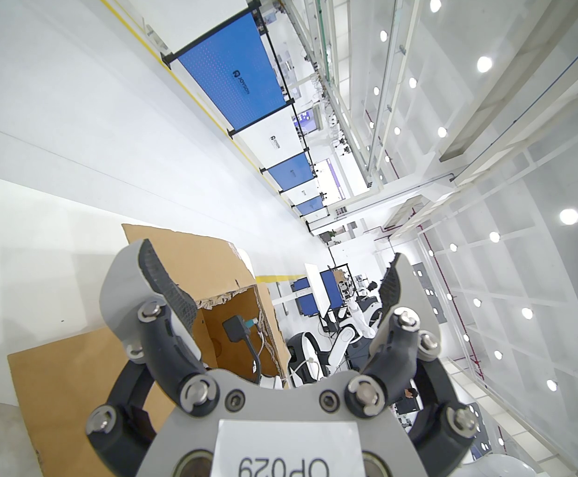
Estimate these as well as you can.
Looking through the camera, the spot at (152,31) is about 216 cm away.
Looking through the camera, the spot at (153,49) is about 228 cm away.
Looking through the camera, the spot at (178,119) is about 224 cm away.
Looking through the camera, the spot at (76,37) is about 125 cm away.
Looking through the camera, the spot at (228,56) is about 261 cm away.
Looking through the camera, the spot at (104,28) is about 157 cm away.
